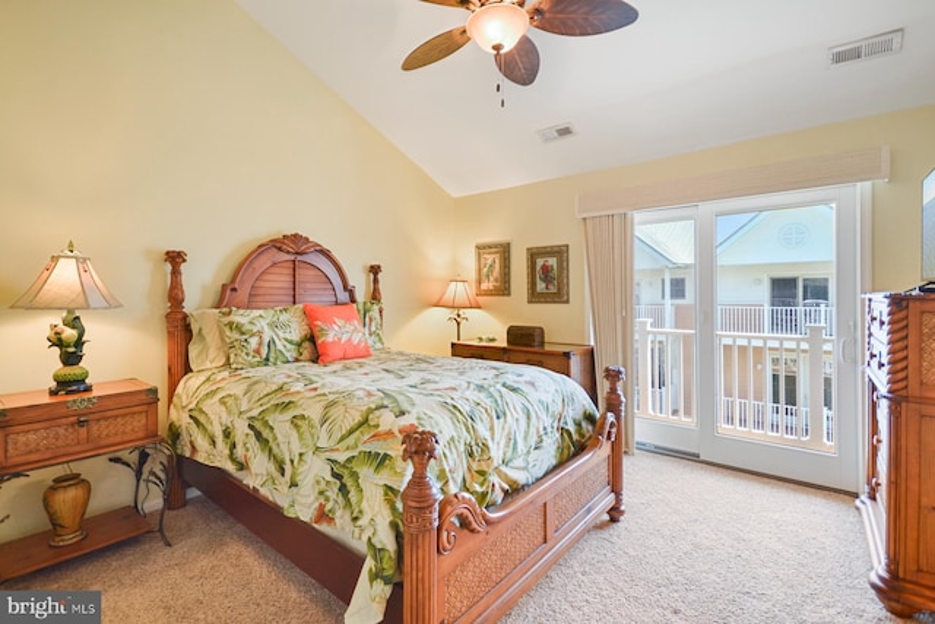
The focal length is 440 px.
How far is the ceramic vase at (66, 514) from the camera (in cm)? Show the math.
Endpoints: (67, 473), (66, 545)
Real size ≈ 35.6 cm
Apparent size = √((67 - 66)² + (545 - 473)²) = 72 px
Distance from the camera = focal length × real size / apparent size = 440 × 35.6 / 72 = 217.6 cm
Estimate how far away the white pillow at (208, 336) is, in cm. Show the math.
Endpoints: (202, 309), (210, 369)
Real size ≈ 38.7 cm
Apparent size = √((210 - 202)² + (369 - 309)²) = 61 px
Distance from the camera = focal length × real size / apparent size = 440 × 38.7 / 61 = 279.1 cm
